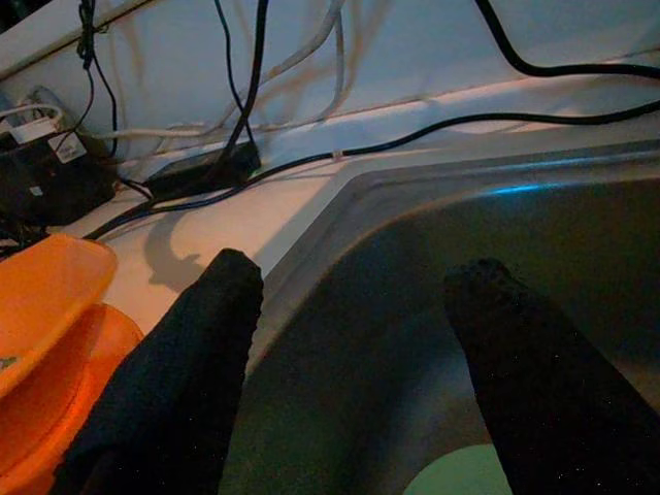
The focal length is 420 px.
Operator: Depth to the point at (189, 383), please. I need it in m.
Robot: 0.062 meters
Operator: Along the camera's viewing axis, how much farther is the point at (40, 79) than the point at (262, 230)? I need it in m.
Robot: 0.234 meters
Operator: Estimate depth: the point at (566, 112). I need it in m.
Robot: 0.308 meters
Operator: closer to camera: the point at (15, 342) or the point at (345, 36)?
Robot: the point at (15, 342)
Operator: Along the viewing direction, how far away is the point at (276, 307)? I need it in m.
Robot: 0.240 meters
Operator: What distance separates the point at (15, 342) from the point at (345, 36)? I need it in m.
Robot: 0.328 meters
